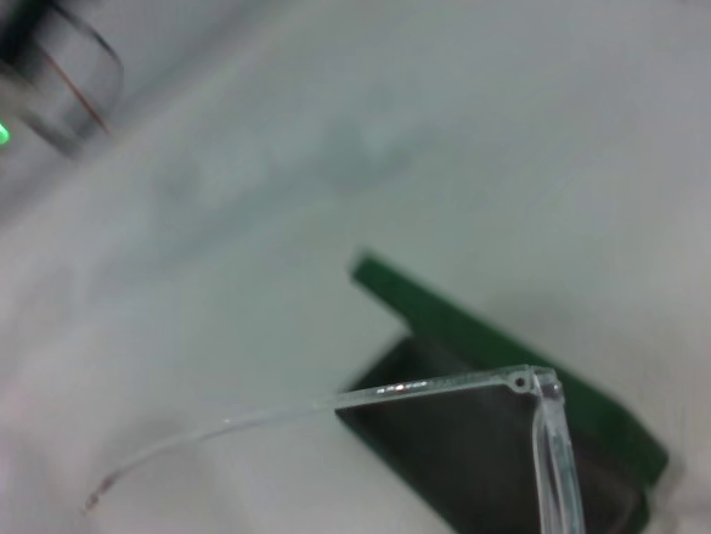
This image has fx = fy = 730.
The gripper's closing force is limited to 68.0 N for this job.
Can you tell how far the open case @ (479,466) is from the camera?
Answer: About 34.9 cm.
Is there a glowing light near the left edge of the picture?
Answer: Yes, there is.
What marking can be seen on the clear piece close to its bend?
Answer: A small round ring
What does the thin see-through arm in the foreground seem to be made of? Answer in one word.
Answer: Plastic
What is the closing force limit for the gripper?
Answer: The closing force limit is 68.0 N.
